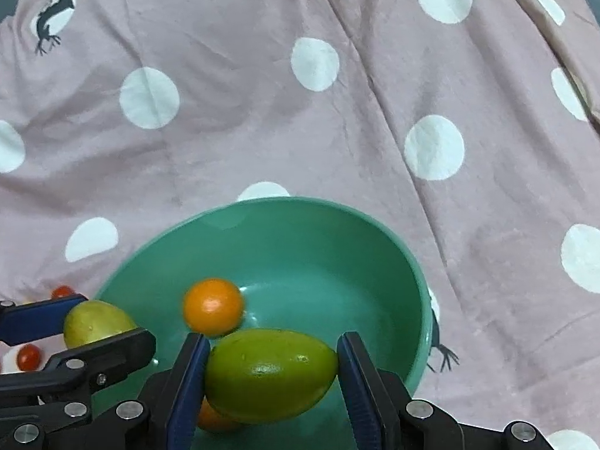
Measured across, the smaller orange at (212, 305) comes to 4 centimeters.
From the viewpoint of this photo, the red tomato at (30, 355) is 28 centimeters away.
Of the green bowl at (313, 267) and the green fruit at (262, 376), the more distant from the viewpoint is the green bowl.
